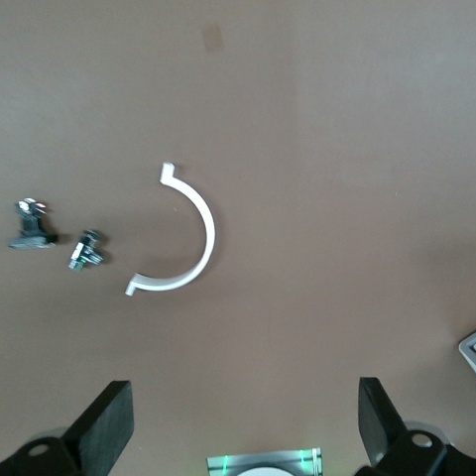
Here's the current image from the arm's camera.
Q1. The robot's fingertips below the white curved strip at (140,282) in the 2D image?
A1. Yes

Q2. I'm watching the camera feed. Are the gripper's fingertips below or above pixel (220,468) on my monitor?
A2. Above

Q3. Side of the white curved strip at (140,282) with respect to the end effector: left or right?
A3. Left

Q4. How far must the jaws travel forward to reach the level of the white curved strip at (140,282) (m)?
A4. 0.39 metres

